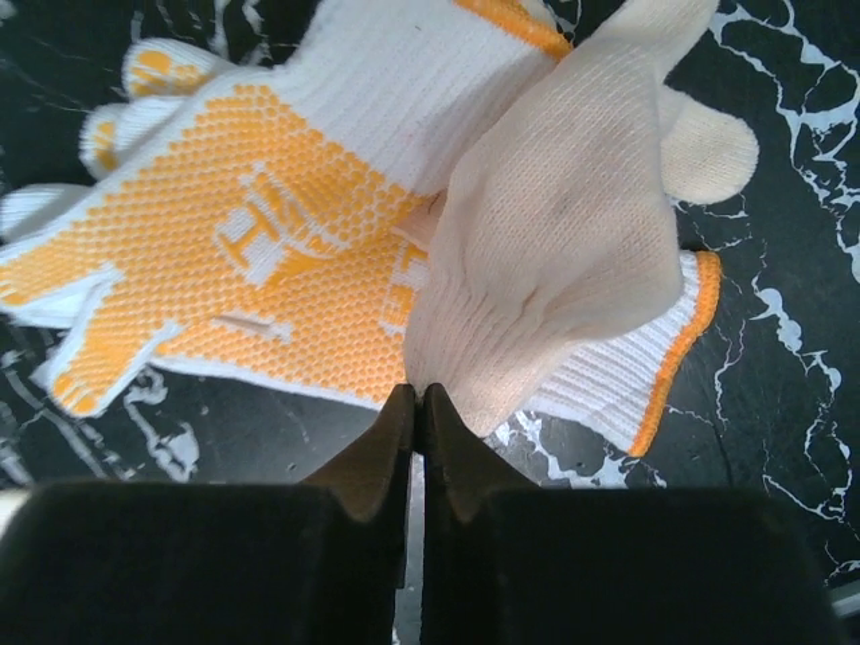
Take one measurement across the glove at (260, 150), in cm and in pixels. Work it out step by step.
Real size: about 6.6 cm
Edges: (212, 81), (335, 256)
Size in pixels = sqrt((335 - 212)^2 + (256 - 81)^2) = 214 px
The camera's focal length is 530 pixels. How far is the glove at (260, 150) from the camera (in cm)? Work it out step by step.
Depth = focal length * real size / size in pixels = 530 * 6.6 / 214 = 16.3 cm
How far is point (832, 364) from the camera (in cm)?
20.2
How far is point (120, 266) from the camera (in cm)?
18.3
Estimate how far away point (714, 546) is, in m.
0.030
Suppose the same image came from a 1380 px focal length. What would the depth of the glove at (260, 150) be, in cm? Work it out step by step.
Depth = focal length * real size / size in pixels = 1380 * 6.6 / 214 = 42.6 cm
